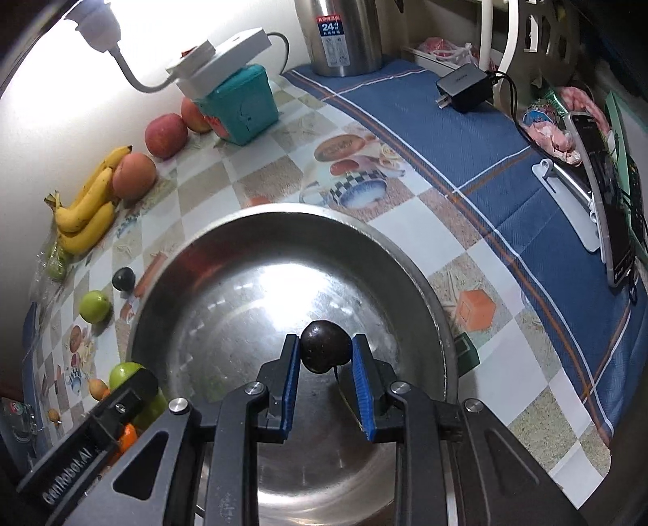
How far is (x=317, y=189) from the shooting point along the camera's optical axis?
0.690 ft

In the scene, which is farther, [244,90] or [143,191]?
[143,191]

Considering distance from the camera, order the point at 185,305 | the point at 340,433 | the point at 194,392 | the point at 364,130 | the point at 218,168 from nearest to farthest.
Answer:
the point at 340,433 → the point at 194,392 → the point at 185,305 → the point at 364,130 → the point at 218,168

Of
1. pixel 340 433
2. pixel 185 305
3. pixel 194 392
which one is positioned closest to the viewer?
pixel 340 433

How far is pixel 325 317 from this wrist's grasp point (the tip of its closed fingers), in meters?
0.041

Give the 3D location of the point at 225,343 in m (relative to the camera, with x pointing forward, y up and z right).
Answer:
(0.177, -0.050, -0.075)

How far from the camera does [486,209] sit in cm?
17.3

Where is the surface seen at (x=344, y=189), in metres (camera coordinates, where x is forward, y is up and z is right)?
(0.205, 0.078, 0.019)

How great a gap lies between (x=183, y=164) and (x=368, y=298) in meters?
0.315

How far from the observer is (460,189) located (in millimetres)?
185

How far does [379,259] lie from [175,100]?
0.445m

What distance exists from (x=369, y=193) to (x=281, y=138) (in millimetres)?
139

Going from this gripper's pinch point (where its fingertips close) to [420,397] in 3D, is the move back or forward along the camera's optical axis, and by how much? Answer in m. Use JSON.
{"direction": "back", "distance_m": 0.060}

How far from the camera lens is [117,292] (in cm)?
22.6

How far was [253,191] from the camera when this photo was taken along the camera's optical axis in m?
0.226

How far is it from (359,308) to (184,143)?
37.1 centimetres

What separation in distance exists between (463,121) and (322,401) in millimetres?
327

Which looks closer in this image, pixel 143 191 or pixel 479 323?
pixel 479 323

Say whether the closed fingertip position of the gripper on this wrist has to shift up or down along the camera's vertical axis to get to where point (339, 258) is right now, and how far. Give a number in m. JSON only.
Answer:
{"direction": "up", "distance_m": 0.050}

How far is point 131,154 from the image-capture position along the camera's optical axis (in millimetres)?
244

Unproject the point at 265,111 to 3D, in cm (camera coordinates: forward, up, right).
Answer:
(25.0, 20.7, -7.1)

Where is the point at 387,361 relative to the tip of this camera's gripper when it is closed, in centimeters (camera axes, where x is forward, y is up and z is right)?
(1.8, -1.6, 4.0)

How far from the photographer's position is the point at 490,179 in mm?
183

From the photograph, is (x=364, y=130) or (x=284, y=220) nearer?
(x=284, y=220)

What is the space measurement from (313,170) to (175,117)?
0.892 feet

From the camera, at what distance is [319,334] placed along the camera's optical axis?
12.0 centimetres

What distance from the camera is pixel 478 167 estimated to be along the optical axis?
19.1cm
